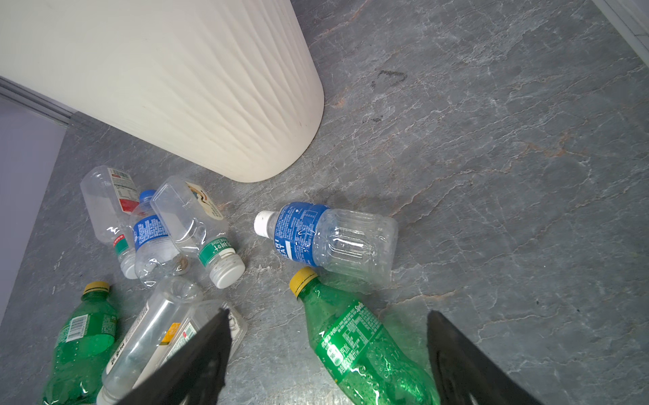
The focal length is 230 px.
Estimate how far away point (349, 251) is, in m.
0.213
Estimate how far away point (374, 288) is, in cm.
25.0
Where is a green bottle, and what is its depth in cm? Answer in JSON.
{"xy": [373, 372], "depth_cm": 18.2}
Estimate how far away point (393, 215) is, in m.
0.266
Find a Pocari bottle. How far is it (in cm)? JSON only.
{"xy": [345, 241], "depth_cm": 21.3}
